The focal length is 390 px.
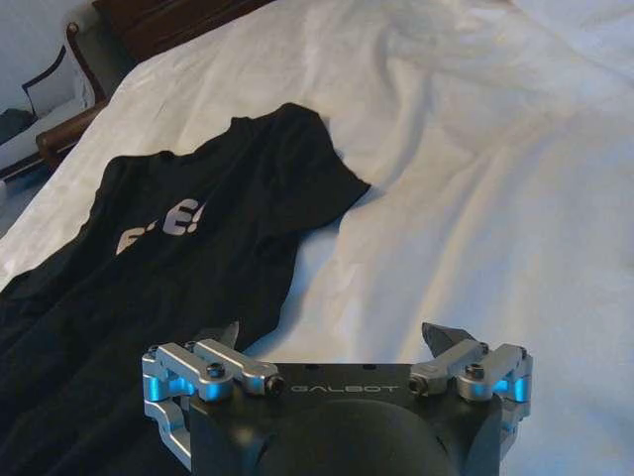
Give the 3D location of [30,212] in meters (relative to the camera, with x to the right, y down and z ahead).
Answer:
(-0.603, -0.063, 0.824)

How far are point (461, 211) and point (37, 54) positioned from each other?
155.76 inches

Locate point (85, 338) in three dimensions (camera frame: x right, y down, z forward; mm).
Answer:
(-248, 106, 423)

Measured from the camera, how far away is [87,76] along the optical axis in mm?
2609

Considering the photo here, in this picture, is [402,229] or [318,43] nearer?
[402,229]

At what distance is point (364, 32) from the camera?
2.253 ft

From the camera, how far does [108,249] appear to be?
0.550 metres

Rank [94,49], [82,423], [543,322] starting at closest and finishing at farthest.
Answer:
[543,322] → [82,423] → [94,49]

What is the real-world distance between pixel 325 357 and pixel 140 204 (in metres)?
0.436

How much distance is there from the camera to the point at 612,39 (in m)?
0.367

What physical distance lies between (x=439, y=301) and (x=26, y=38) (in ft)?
13.088

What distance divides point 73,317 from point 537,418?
0.454 meters

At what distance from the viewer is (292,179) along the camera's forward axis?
474 millimetres

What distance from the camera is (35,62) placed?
10.419 feet

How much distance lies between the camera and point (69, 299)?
45.2 cm

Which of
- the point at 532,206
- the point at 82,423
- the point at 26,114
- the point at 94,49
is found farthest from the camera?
the point at 26,114

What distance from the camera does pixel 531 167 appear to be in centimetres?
33.3

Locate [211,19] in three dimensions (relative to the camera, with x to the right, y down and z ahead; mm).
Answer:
(-685, -1521, 2629)

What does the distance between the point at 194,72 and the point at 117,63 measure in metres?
2.315

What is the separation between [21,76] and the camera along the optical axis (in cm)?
323.9

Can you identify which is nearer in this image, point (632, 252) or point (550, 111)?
point (632, 252)

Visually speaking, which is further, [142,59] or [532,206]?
[142,59]

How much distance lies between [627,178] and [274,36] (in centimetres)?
89.7
